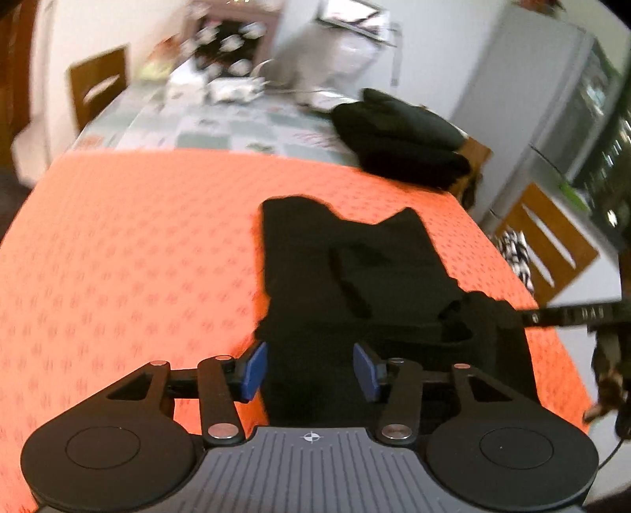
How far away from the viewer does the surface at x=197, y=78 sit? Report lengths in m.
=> Around 0.568 meters.
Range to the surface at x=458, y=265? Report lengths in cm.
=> 42.4 centimeters from the camera.
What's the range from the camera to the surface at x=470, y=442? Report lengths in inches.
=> Looks like 2.0 inches.
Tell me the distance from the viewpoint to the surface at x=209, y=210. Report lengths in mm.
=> The depth is 328 millimeters.
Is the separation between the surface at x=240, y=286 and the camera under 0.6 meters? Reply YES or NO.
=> YES
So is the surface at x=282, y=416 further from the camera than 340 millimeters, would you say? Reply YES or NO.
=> NO
